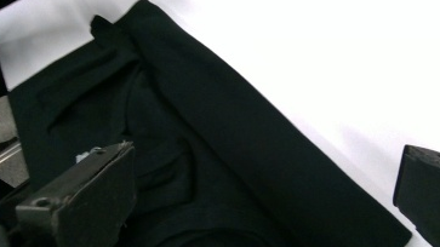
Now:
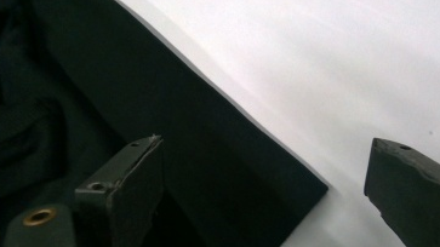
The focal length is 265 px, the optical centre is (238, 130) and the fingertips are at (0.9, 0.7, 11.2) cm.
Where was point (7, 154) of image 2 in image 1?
[158, 179]
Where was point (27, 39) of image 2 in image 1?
[150, 83]
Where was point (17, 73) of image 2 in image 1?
[145, 109]
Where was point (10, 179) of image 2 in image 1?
[155, 199]
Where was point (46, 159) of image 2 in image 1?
[187, 186]
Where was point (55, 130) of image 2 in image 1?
[191, 164]
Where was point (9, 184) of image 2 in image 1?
[153, 202]
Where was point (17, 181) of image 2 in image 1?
[161, 200]
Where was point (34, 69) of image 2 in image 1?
[162, 110]
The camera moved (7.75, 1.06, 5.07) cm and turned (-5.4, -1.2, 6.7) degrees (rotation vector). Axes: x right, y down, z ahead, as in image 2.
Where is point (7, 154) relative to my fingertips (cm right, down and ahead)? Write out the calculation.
In image 1: (158, 179)
Lens distortion: small
Corrected for the turn = (158, 179) rotated by (5.4, 1.2, -6.7) degrees = (170, 162)
Disparity in x = 170 − 7 = 163 px
Pixels from centre = 170 − 238 = -68 px
Depth = (focal length × move right − pixels from centre × move ahead) / disparity = (265 × 7.75 − (-68) × 5.07) / 163 = (2053.75 − (-344.76)) / 163 = 2398.51 / 163 = 14.7 cm
Right of the camera ≈ -13.0 cm
Down from the camera ≈ 1.3 cm
Offset = (right, down, depth) − fingertips = (-13.0, 1.3, 14.7) − (0.9, 0.7, 11.2) = (-13.9, 0.6, 3.5) cm
Is that point where the fingertips would close? no
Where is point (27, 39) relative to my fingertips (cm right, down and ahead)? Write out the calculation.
In image 1: (150, 83)
Lens distortion: small
Corrected for the turn = (150, 83) rotated by (5.4, 1.2, -6.7) degrees = (148, 68)
Disparity in x = 148 − 27 = 121 px
Pixels from centre = 148 − 238 = -90 px
Depth = (focal length × move right − pixels from centre × move ahead) / disparity = (265 × 7.75 − (-90) × 5.07) / 121 = (2053.75 − (-456.3)) / 121 = 2510.05 / 121 = 20.7 cm
Right of the camera ≈ -16.7 cm
Down from the camera ≈ -7.2 cm
Offset = (right, down, depth) − fingertips = (-16.7, -7.2, 20.7) − (0.9, 0.7, 11.2) = (-17.6, -7.9, 9.5) cm
Is that point where the fingertips would close? no
